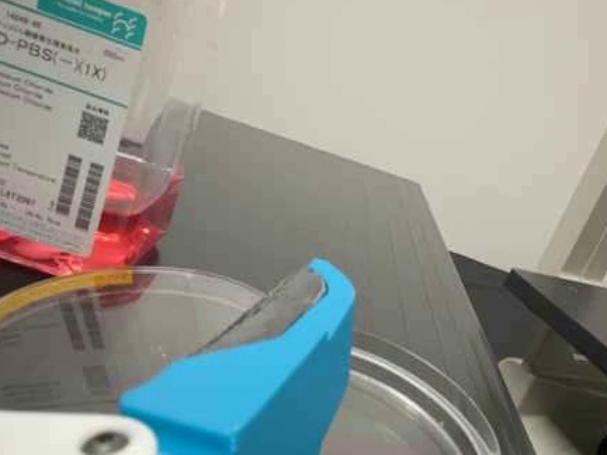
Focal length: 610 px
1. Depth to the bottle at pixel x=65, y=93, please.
Maybe 0.206 meters.
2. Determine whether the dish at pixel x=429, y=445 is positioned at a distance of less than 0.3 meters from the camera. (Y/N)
Y
